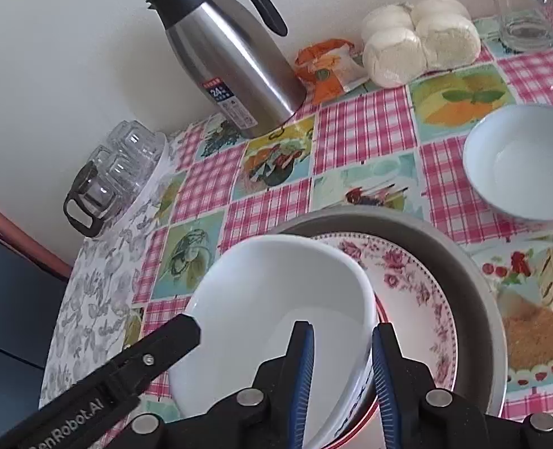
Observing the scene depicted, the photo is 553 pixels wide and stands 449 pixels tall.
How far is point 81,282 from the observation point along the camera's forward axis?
25.31 inches

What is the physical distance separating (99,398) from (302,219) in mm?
206

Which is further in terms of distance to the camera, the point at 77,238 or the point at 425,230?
the point at 77,238

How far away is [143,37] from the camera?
0.57 metres

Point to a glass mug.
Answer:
(525, 5)

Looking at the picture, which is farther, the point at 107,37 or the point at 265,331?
the point at 107,37

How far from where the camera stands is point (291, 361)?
9.3 cm

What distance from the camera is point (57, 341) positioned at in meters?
0.60

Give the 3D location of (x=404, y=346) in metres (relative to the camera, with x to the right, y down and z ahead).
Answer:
(0.083, 0.081, 0.207)

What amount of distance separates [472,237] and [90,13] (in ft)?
2.43

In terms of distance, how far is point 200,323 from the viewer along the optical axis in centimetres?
18.3

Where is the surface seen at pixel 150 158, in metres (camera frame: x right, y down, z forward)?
(-0.260, -0.133, 0.669)

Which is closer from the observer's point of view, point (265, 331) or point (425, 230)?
point (265, 331)

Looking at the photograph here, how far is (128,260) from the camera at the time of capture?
1.815ft

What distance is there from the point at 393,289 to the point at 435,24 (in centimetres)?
31.1

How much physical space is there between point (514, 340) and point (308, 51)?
0.47 meters

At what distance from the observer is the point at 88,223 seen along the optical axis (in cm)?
69.6

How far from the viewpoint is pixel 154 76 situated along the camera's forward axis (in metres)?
0.64
